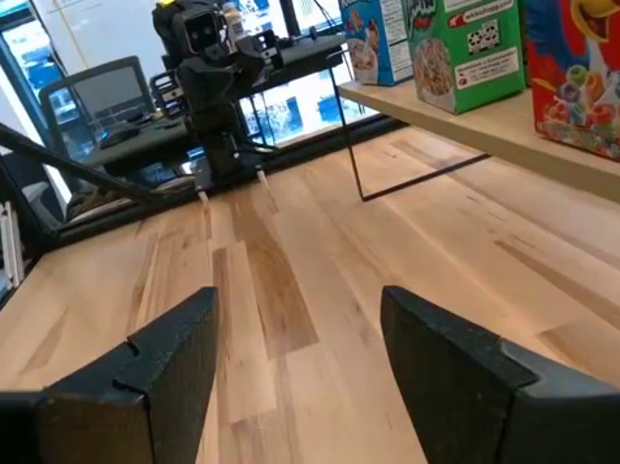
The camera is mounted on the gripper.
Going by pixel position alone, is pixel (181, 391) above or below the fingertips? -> below
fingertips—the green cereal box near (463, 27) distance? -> 21.0 cm
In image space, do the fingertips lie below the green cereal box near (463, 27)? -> yes
